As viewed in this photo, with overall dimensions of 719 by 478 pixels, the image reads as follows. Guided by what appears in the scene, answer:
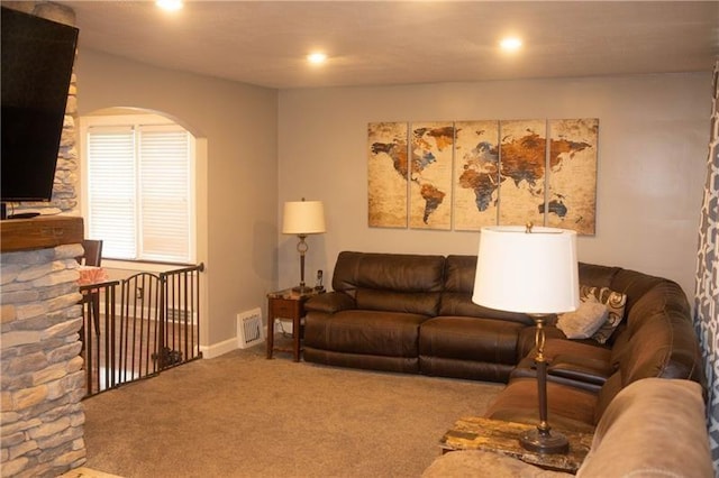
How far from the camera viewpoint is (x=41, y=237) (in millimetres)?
3354

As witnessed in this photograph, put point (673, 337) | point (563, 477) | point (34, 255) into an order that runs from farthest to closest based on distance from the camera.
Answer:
1. point (34, 255)
2. point (673, 337)
3. point (563, 477)

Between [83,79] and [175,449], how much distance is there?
2.52 m

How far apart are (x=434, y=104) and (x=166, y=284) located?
288 cm

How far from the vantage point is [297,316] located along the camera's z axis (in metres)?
6.08

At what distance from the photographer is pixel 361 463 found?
12.8 feet

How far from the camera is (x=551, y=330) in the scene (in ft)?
17.3

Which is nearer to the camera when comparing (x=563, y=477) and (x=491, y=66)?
(x=563, y=477)

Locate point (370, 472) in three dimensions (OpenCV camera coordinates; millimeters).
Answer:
(58, 1274, 3775)

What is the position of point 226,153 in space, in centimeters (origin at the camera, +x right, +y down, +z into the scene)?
(-121, -78, 629)

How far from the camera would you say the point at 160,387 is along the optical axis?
17.2 ft

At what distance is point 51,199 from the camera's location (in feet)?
11.5

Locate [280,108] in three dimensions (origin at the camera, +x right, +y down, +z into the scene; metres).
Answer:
(-0.80, -1.33, 7.04)

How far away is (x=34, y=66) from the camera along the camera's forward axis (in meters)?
3.18

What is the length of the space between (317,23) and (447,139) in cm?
264

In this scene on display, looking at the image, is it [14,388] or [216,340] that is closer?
[14,388]

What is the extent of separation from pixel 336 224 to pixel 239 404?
2483 millimetres

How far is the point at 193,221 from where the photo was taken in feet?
25.1

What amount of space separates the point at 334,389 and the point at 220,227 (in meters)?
1.93

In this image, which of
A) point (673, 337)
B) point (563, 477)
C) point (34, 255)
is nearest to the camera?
point (563, 477)

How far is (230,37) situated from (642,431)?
11.4ft

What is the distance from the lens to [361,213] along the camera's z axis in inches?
267

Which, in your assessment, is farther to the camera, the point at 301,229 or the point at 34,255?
the point at 301,229
